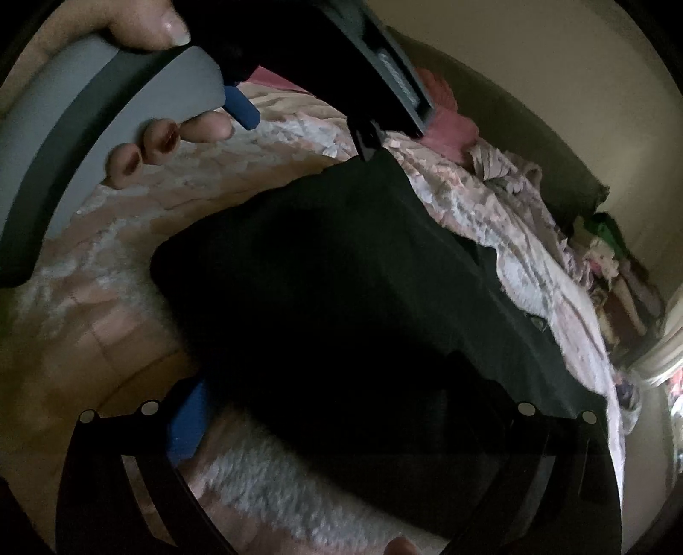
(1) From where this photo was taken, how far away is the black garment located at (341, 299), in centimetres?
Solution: It's about 10.7 cm away.
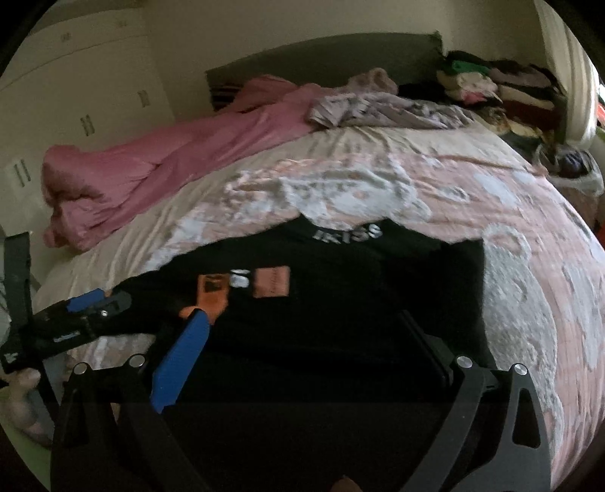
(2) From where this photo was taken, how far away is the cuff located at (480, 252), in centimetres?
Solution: It's about 21.3 cm away.
